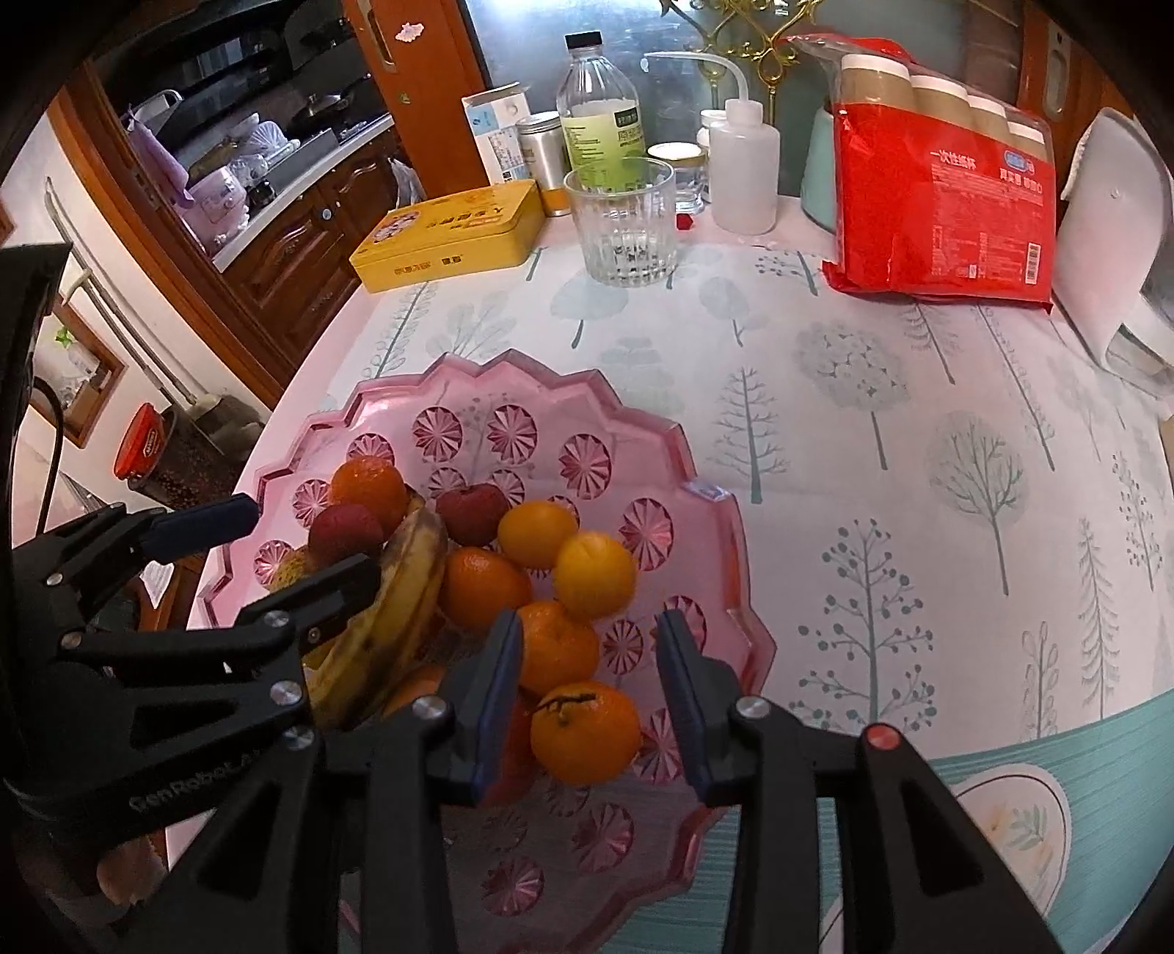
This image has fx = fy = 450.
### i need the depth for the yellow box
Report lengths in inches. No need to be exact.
Approximately 13 in

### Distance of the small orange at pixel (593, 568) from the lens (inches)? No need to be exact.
Approximately 7 in

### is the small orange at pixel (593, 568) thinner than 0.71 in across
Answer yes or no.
No

